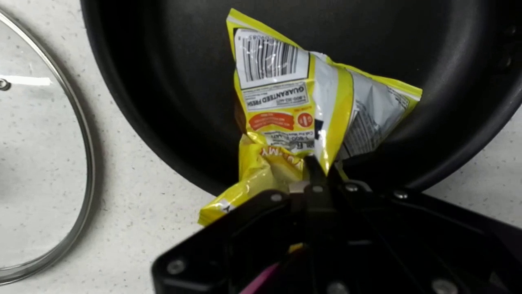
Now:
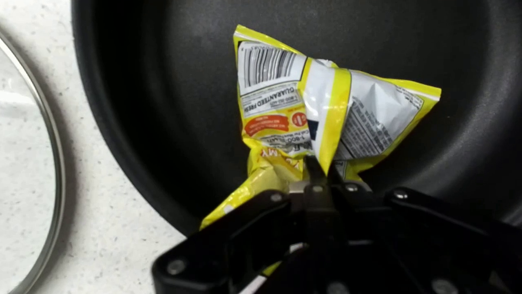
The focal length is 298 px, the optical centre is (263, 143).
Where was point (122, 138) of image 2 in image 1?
[136, 109]
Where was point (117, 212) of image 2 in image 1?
[138, 172]
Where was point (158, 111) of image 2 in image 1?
[162, 84]
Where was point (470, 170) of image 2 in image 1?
[435, 117]
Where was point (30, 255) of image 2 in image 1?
[73, 211]
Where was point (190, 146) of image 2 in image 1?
[192, 113]
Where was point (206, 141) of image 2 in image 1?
[206, 107]
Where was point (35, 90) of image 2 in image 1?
[58, 74]
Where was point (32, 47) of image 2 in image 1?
[49, 36]
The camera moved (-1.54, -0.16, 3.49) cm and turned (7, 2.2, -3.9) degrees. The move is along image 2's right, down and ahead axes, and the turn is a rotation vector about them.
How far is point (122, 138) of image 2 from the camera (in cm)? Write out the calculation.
Match in image 1: (136, 109)
Lens distortion: small
Corrected for the turn = (136, 109) rotated by (-7, -2.2, 3.9) degrees = (125, 136)
Parallax in x = 125 − 122 = 3 px, too small to triangulate
Depth by eye ≈ 15.8 cm
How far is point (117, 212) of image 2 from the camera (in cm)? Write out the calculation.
Match in image 1: (138, 172)
Lens distortion: small
Corrected for the turn = (138, 172) rotated by (-7, -2.2, 3.9) degrees = (119, 201)
Parallax in y = 201 − 212 = -11 px
Pixels from centre = 201 − 143 = 58 px
Depth = (focal length × move down − pixels from centre × move ahead) ÷ parallax = (298 × (-0.16) − 58 × 3.49) ÷ (-11) = (-47.68 − 202.42) ÷ (-11) = -250.1 ÷ (-11) = 22.7 cm
